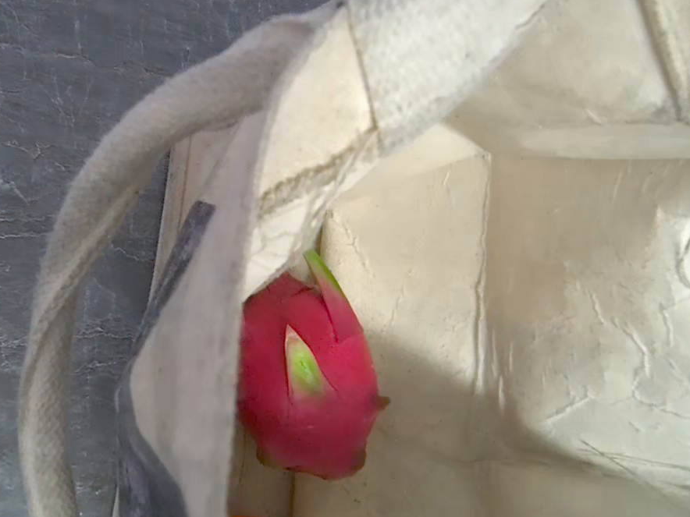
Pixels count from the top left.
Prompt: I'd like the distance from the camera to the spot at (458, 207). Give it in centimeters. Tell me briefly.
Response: Roughly 36.1 centimeters from the viewpoint.

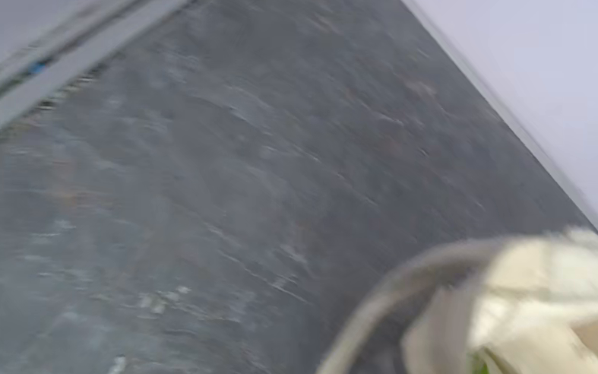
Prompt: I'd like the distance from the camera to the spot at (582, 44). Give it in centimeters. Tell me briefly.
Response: Roughly 53.7 centimeters from the viewpoint.

